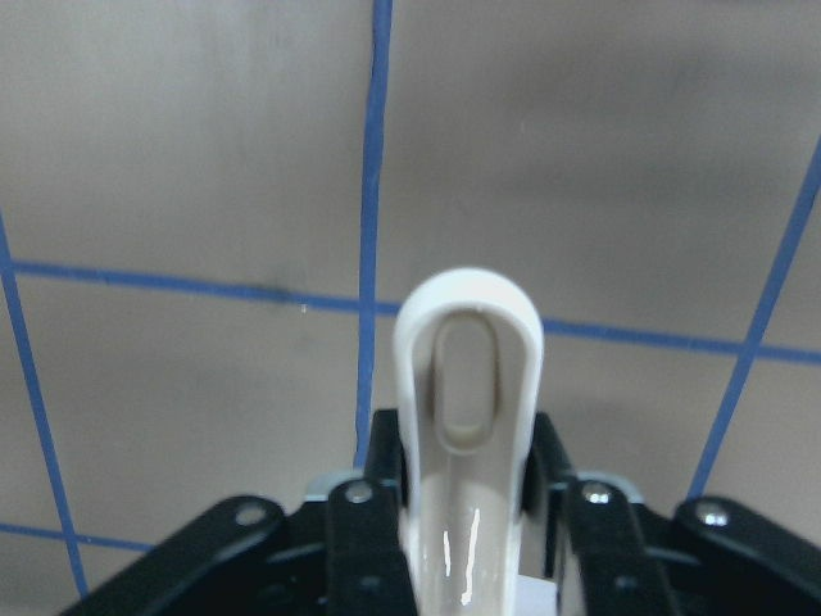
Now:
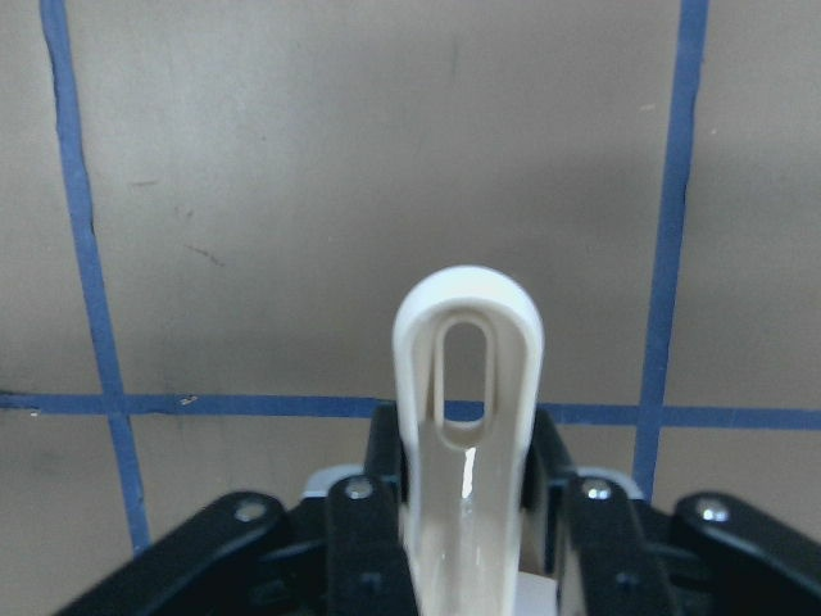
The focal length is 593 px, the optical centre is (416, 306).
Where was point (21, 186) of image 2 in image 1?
[328, 138]
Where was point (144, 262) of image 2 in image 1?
[416, 206]
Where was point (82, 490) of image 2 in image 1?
[331, 368]
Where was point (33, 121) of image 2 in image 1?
[348, 88]
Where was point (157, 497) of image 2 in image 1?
[388, 377]
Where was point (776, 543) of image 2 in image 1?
on the gripper
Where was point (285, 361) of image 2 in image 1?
hidden
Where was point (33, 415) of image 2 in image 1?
[304, 310]
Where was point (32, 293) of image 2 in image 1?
[322, 220]
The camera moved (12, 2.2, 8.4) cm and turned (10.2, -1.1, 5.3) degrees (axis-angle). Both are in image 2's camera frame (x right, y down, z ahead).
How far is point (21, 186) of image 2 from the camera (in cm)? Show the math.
Match in image 1: (328, 138)
Lens distortion: small
Corrected for the turn = (328, 138) rotated by (-10.2, 1.1, -5.3) degrees = (332, 256)
Disparity in x = 332 - 21 = 311 px
Pixels from centre = 332 - 416 = -84 px
Depth = (focal length * move right - pixels from centre * move ahead) / disparity = (593 * 12 - (-84) * 8.4) / 311 = (7116 - (-705.6)) / 311 = 7821.6 / 311 = 25.1 cm
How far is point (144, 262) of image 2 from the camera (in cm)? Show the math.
Match in image 1: (416, 206)
Lens distortion: small
Corrected for the turn = (416, 206) rotated by (-10.2, 1.1, -5.3) degrees = (423, 312)
Disparity in x = 423 - 144 = 279 px
Pixels from centre = 423 - 416 = 7 px
Depth = (focal length * move right - pixels from centre * move ahead) / disparity = (593 * 12 - 7 * 8.4) / 279 = (7116 - 58.8) / 279 = 7057.2 / 279 = 25.3 cm
